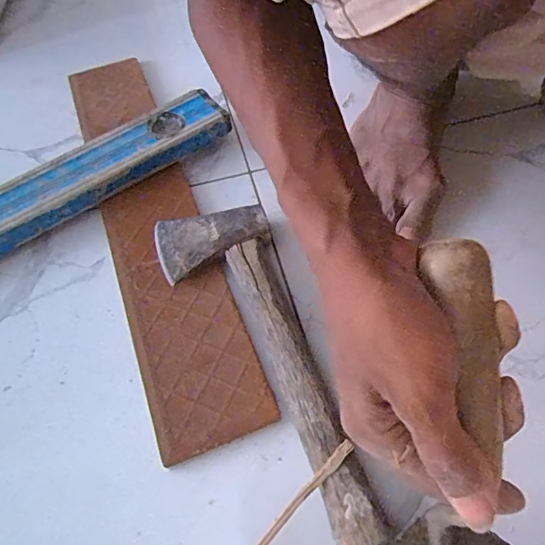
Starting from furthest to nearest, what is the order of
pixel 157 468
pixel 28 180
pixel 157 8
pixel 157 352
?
pixel 157 8
pixel 28 180
pixel 157 352
pixel 157 468

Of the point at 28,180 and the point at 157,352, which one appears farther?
the point at 28,180

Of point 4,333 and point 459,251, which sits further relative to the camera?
point 4,333

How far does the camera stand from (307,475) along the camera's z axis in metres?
0.301

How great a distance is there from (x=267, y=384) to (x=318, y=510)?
9.0 centimetres

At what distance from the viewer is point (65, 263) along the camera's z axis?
41.8cm

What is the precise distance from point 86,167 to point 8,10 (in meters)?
0.416

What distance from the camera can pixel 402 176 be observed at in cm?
41.3

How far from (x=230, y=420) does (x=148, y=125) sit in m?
0.309

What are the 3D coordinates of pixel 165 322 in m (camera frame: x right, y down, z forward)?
(-0.088, 0.041, 0.364)

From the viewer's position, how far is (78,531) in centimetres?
30.2

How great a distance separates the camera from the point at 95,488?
314mm

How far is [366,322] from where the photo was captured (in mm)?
192

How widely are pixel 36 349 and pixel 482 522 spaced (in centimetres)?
34.1

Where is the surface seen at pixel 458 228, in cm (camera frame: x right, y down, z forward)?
(16.9, -4.0, 40.2)

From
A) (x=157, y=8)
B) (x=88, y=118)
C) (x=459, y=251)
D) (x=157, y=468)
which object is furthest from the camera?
(x=157, y=8)

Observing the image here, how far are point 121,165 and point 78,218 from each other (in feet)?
0.219

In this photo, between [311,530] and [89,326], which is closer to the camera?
[311,530]

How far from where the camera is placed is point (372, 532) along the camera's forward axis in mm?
264

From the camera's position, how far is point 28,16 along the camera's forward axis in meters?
0.698

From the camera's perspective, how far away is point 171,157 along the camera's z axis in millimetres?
452

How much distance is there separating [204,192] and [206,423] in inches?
9.22

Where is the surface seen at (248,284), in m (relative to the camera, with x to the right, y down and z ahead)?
(-0.019, 0.010, 0.364)
